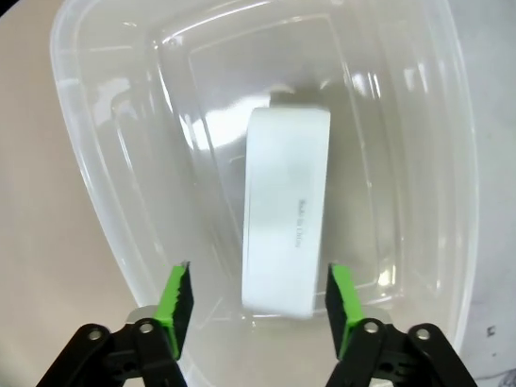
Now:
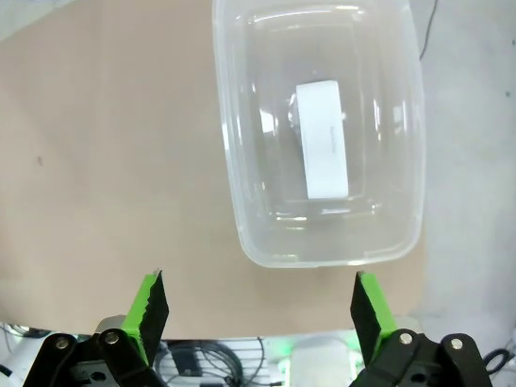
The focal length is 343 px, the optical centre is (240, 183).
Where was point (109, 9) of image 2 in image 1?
out of view
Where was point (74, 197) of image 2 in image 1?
[24, 288]
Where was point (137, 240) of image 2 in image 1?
hidden
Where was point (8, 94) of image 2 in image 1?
out of view
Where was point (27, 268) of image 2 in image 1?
[9, 348]
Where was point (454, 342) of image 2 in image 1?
on the gripper
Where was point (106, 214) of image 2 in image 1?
[58, 308]
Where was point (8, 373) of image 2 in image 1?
out of view
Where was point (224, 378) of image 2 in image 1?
out of view
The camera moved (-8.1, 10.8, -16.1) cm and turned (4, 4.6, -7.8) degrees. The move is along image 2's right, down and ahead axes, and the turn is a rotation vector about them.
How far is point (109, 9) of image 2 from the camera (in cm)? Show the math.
Match in image 1: out of view, so can't triangulate
Depth ≈ 44.1 cm
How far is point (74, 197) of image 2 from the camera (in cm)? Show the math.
Match in image 1: (24, 288)
Lens distortion: too large to triangulate
Depth ≈ 52.7 cm
